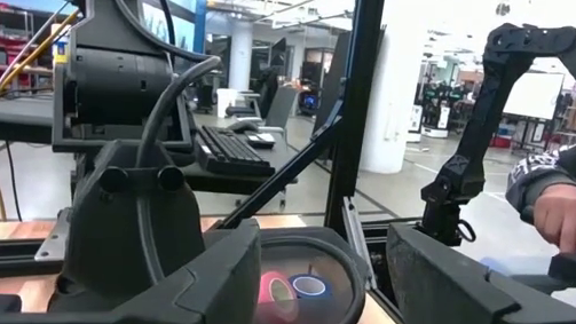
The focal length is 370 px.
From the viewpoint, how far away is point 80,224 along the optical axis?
186 mm

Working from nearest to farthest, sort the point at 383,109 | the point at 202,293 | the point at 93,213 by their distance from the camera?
the point at 202,293 → the point at 93,213 → the point at 383,109

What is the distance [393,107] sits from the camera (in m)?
4.056

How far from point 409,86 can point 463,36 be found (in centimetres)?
160.7

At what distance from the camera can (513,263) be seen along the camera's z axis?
2.532ft

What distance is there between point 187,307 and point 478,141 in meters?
0.712

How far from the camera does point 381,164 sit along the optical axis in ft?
13.538

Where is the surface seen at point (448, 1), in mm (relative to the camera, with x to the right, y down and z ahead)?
(2094, -2092, 4852)

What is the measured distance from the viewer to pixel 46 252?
0.502 meters

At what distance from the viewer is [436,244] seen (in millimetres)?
87

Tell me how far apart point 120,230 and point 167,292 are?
0.465 feet

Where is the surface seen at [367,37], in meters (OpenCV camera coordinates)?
(0.119, -0.188, 0.562)

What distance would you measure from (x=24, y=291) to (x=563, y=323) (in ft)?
1.851

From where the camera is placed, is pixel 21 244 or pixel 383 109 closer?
pixel 21 244

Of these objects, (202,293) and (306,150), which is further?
(306,150)

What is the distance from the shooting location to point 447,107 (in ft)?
16.568

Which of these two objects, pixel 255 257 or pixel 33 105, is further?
pixel 33 105

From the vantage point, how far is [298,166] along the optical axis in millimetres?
588

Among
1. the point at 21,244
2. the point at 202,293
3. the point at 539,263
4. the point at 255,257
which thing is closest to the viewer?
the point at 202,293

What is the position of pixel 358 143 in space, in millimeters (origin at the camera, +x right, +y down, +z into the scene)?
(115, -29, 603)

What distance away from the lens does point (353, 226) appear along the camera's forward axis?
0.597 metres

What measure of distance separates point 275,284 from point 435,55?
17.351ft

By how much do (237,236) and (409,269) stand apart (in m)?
0.043
